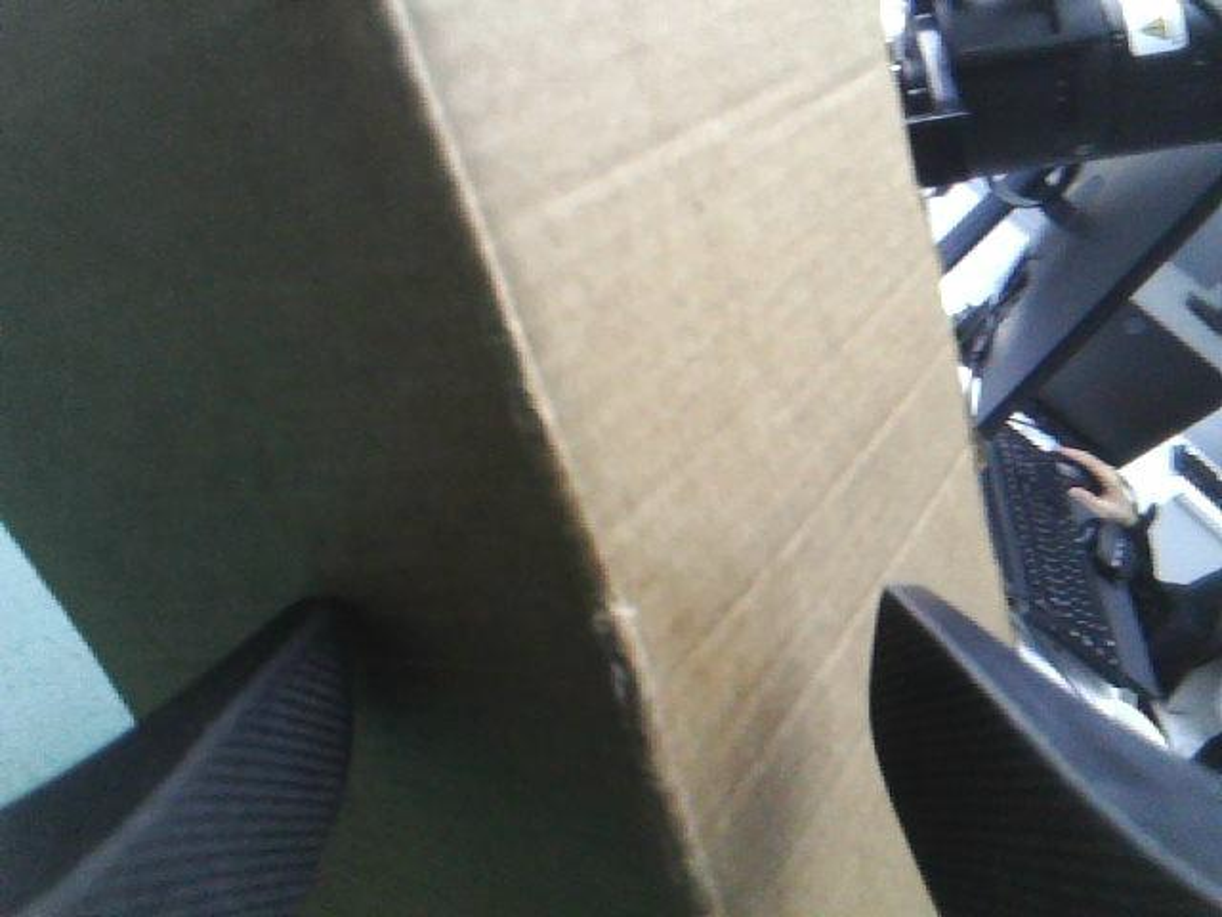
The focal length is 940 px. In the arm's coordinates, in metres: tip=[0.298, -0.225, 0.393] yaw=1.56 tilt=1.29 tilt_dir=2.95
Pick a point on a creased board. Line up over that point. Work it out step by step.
Creased board: at (726, 381)
Where the gripper would land: (615, 659)
Gap right in the image ≈ 0.000 m
Gap up in the image ≈ 0.023 m
Image right, in the arm's axes = (cos(yaw), sin(yaw)) = (cos(1.56), sin(1.56)) = (0.011, 1.000)
Image up, in the arm's axes = (-sin(yaw), cos(yaw)) = (-1.000, 0.011)
Move = gap right * image right + gap up * image up = 0.000 * (0.011, 1.000) + 0.023 * (-1.000, 0.011) = (-0.023, 0.000) m
New position = tip + move = (0.298, -0.225) + (-0.023, 0.000) = (0.275, -0.225) m
Distance to move = sqrt((-0.023)^2 + 0.000^2) = 0.023 m
Lined up already (within 0.02 m)? 0.023 >= 0.02, so no
